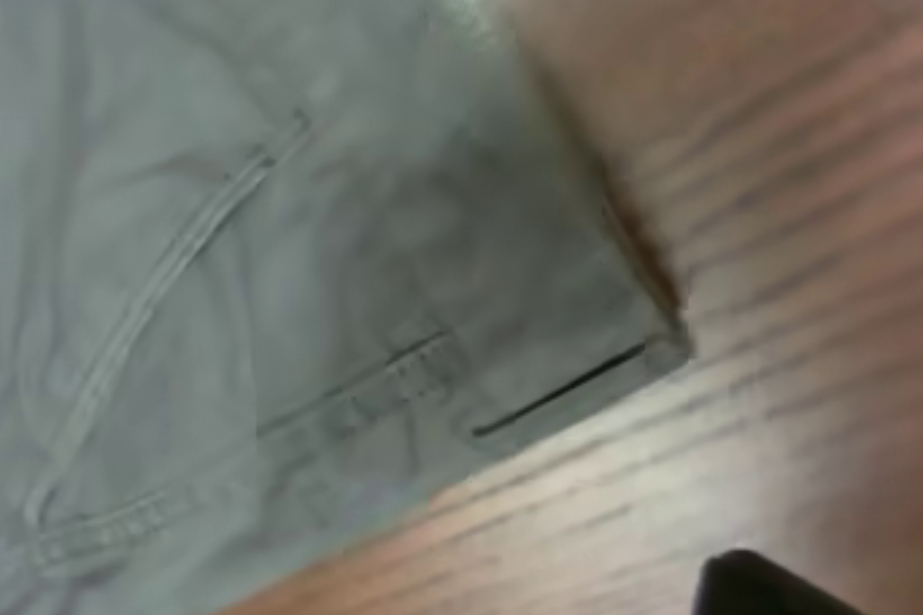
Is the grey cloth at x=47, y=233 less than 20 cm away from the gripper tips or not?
yep
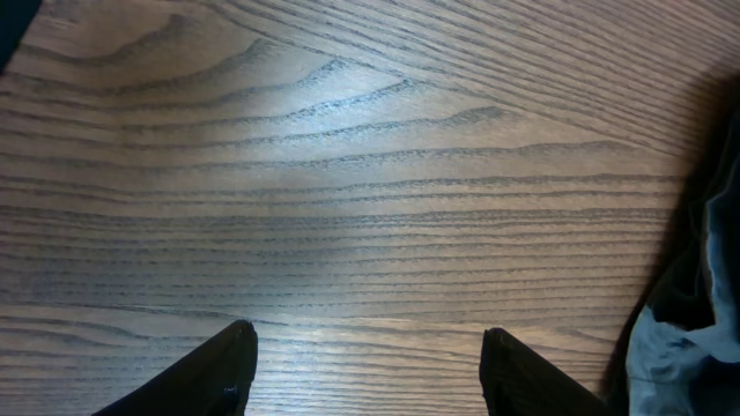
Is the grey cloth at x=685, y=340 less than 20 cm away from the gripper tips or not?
nope
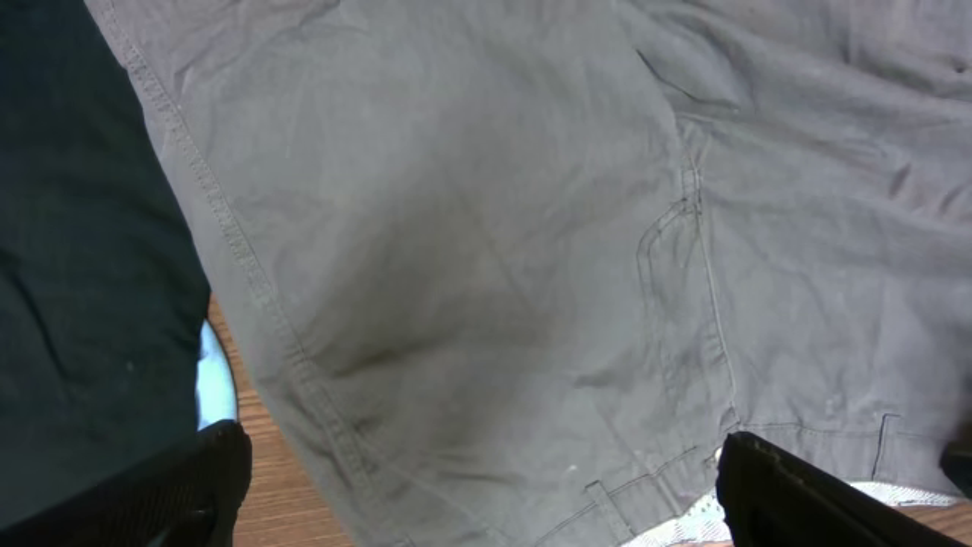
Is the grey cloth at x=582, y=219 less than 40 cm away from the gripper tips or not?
yep
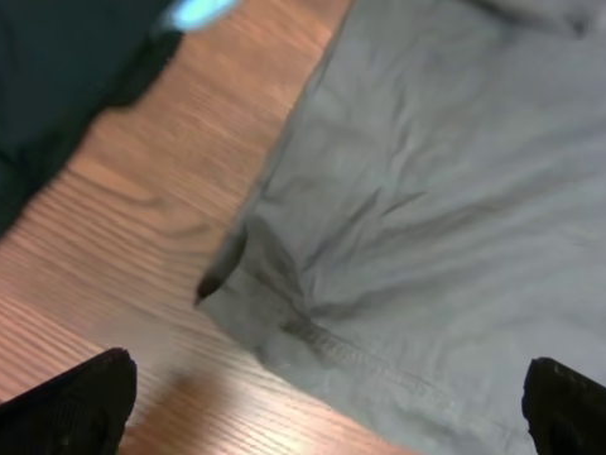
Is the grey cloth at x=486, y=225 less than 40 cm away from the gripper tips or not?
yep
